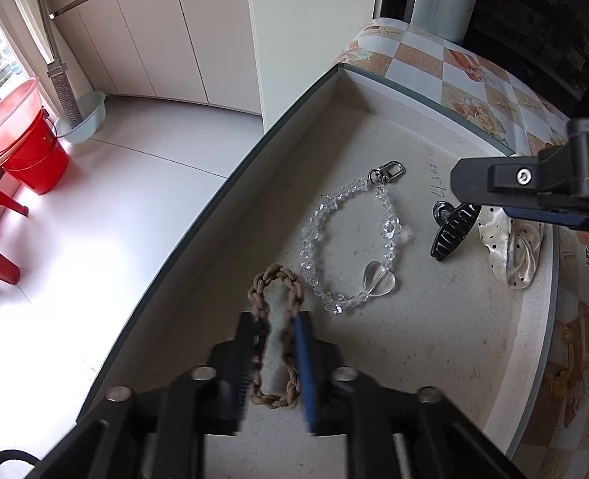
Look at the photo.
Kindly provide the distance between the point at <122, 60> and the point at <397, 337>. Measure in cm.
approximately 129.3 cm

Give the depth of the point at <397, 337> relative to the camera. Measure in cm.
approximately 13.7 cm

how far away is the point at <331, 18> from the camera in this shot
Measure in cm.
approximately 40.3 cm

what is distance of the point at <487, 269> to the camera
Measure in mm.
approximately 155 mm

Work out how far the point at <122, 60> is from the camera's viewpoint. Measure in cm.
approximately 81.1 cm

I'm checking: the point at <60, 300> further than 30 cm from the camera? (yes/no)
yes

